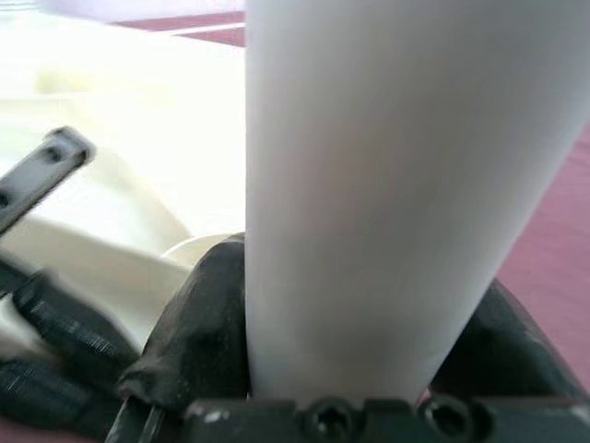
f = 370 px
[request] What depth would a depth sensor at the camera report for the spot at column 383, row 408 (cm)?
[reply] 5.1 centimetres
[request] how far between the spot at column 364, row 70 and the spot at column 205, row 408
(in cm)
[reply] 5.0 centimetres
[request] In this picture, how far from the camera is the spot at column 423, row 113 (cm)?
[reply] 4.7 centimetres
[request] Estimate depth: the spot at column 364, row 70. (in cm)
[reply] 4.7 centimetres
[request] How far from the camera would you say the spot at column 378, row 37 is (cm)?
[reply] 4.5 centimetres
[request] What's the spatial distance between the spot at column 506, row 39 and the spot at column 383, row 408 (cm)?
[reply] 4.9 centimetres
